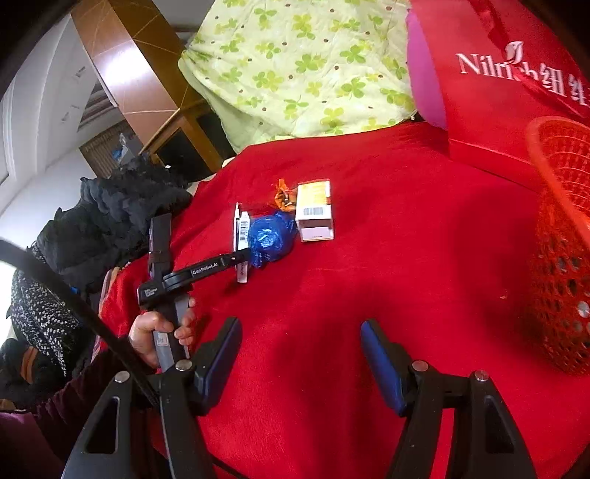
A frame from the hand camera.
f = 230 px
Question: Locate a long box with one point. Return JSON.
Answer: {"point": [240, 228]}

Question: Check whether the distance from the camera to pixel (479, 190) exceeds 10 centimeters. Return JSON.
Answer: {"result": true}

Question: Is a blue wrapper in the frame? Return JSON.
Answer: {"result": true}

